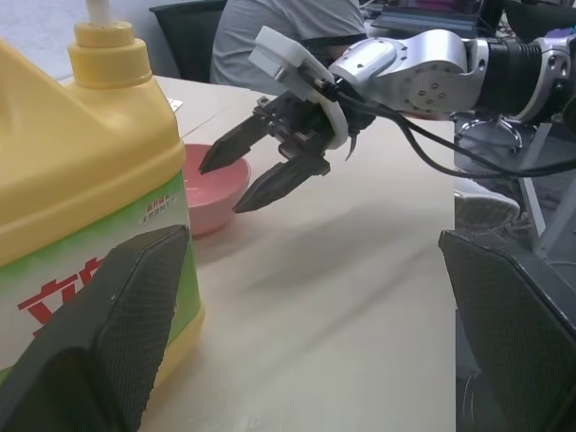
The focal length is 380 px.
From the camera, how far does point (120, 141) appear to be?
0.149 metres

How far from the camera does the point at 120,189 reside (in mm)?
150

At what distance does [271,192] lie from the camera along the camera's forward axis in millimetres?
298

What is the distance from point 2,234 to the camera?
119mm

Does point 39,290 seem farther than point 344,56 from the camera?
No

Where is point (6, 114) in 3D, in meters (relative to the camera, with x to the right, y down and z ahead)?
(-0.095, -0.035, 0.125)

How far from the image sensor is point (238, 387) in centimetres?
24.0

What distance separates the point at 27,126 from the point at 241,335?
0.638 ft

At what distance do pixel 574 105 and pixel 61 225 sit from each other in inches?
13.77

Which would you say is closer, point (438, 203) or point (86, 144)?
point (86, 144)

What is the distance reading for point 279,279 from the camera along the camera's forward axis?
325mm

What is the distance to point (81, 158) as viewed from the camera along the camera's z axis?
136 mm

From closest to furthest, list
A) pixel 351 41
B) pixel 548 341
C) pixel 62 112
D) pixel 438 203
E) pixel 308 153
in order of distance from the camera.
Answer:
pixel 548 341, pixel 62 112, pixel 308 153, pixel 438 203, pixel 351 41

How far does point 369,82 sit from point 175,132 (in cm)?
19.0

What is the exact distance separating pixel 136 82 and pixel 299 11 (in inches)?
33.88

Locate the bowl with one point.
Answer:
(209, 184)

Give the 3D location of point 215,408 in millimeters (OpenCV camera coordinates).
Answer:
(-45, 119, 228)

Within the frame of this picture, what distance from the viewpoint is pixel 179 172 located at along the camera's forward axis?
182 millimetres

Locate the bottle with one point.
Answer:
[72,180]
